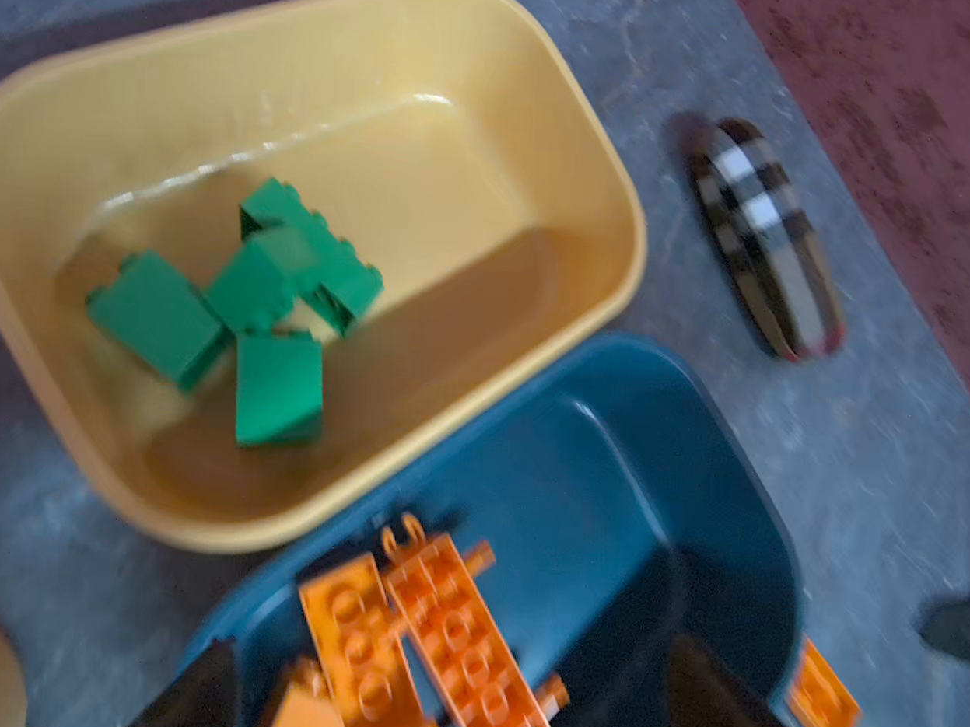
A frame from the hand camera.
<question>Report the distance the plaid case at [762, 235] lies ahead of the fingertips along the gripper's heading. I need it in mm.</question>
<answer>roughly 263 mm</answer>
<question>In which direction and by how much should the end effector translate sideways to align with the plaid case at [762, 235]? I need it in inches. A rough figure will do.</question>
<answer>8 in to the right</answer>
